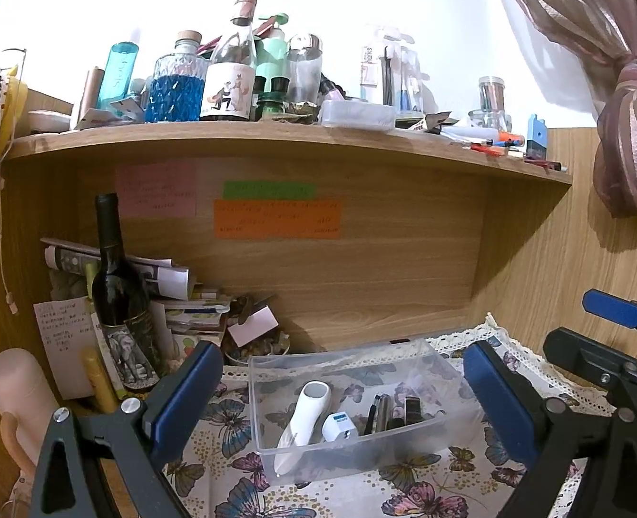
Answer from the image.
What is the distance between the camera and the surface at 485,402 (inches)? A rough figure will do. From the lens, the surface at 485,402 is about 3 inches away.
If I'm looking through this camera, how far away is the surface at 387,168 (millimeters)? Along the camera's viewing axis, the surface at 387,168 is 480 millimeters out.
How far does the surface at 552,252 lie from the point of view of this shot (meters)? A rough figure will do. In camera coordinates, the surface at 552,252 has a depth of 0.37 meters.
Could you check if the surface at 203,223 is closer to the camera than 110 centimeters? Yes.
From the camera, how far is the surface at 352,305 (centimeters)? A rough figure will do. From the lens, the surface at 352,305 is about 54 centimeters away.
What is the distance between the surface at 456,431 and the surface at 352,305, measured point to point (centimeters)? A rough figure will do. A straight line from the surface at 456,431 to the surface at 352,305 would be 31 centimeters long.
